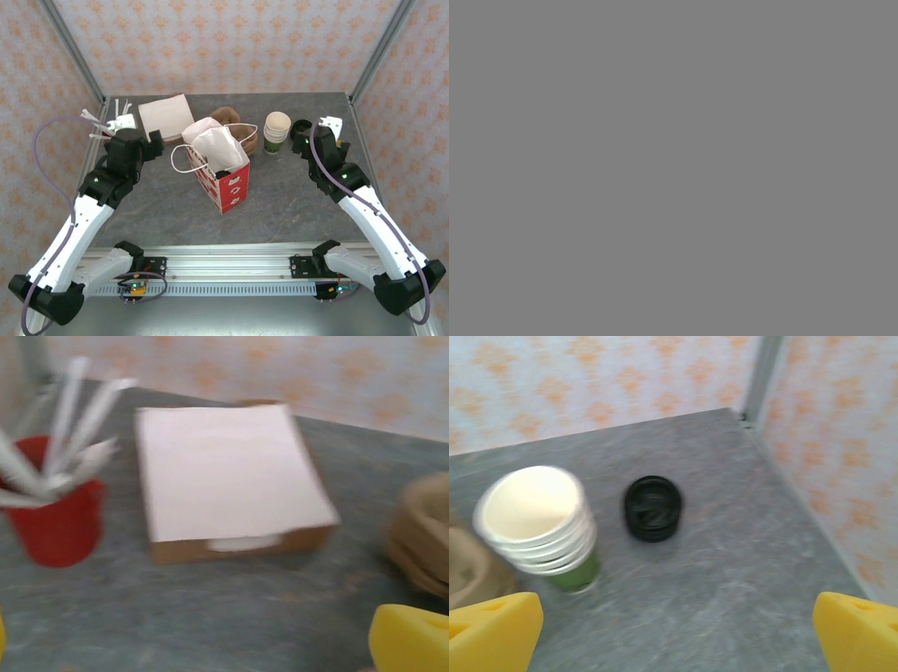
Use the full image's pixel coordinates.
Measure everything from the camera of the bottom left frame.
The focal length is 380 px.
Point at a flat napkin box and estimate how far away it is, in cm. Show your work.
Location: (228, 476)
Edges: (142, 487), (316, 471)
Size in the image = √((316 − 142)² + (487 − 471)²) = 175 px
Physical size ≈ 21.0 cm
Depth = focal length × physical size ÷ size in the image = 380 × 21.0 ÷ 175 = 45.6 cm
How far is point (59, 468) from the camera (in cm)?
36.9
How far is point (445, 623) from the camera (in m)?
0.08
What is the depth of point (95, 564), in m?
0.42
